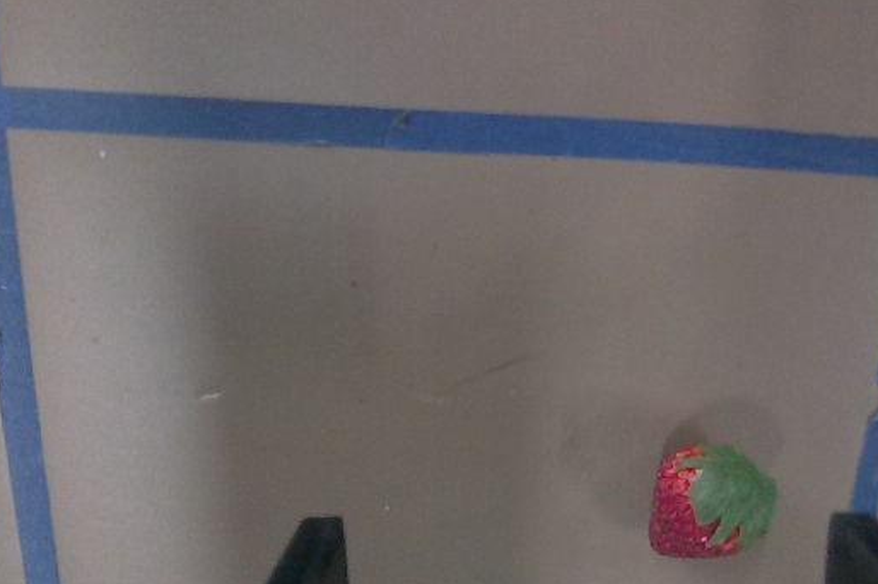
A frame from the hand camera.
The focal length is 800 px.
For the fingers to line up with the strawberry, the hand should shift 34mm to the right.
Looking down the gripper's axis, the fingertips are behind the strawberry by 43mm.
